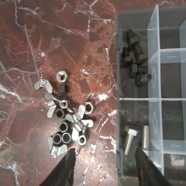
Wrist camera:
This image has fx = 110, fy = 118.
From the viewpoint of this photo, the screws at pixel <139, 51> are 8.2 inches away.
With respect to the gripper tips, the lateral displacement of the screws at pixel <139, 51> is 2.8 inches to the right.
